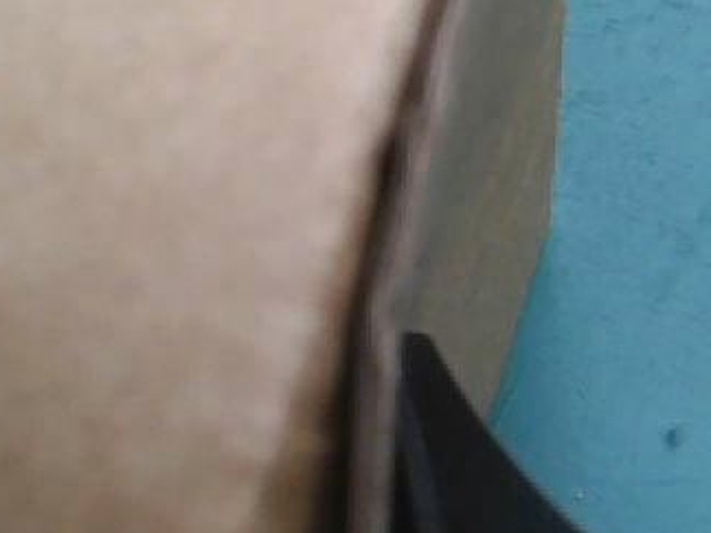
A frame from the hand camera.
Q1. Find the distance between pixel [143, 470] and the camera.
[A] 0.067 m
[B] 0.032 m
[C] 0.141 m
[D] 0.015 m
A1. [A]

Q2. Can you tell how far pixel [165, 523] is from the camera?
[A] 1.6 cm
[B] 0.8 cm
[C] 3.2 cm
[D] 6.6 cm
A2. [D]

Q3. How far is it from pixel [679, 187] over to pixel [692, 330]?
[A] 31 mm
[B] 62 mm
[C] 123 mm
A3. [A]

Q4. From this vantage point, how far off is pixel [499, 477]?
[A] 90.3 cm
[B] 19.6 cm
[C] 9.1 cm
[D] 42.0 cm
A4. [C]

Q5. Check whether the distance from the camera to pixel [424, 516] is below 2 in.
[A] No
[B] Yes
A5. [A]

